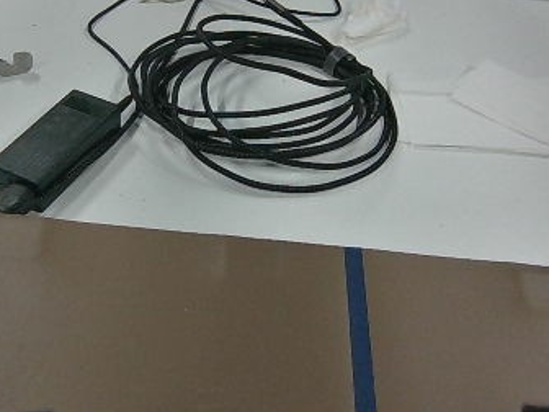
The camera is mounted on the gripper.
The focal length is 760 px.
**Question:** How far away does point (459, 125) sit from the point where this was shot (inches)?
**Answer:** Somewhere near 25.8 in.

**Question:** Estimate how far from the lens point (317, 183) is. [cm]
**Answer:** The camera is 58.3 cm from point (317, 183).

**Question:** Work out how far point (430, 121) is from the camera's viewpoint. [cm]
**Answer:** Roughly 65.5 cm from the viewpoint.

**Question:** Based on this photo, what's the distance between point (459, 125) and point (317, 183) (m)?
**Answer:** ~0.154 m

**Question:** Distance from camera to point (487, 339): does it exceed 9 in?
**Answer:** yep

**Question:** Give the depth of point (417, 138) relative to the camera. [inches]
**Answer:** 25.1 in, roughly.

